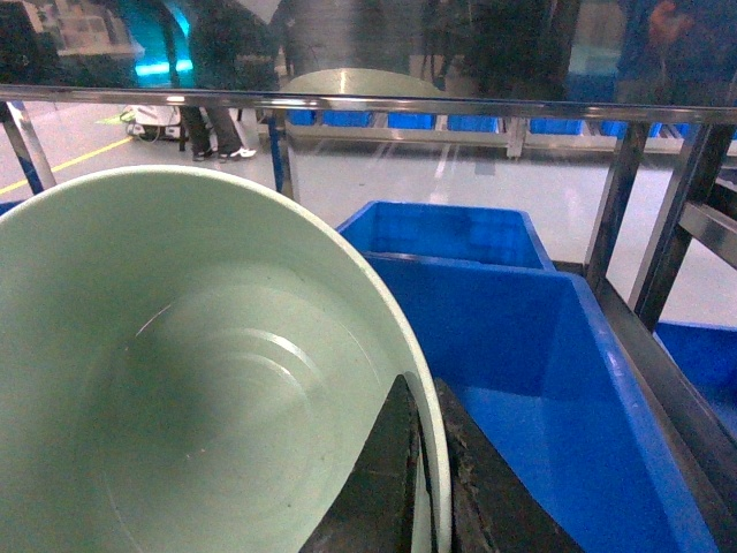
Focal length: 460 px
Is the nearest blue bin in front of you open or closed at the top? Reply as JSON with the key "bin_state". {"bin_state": "open"}
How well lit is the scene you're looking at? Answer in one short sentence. The scene is well lit, with bright light on the floor in the background.
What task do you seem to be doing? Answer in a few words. Moving a bowl at a blue bin
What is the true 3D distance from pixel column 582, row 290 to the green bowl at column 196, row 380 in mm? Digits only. 457
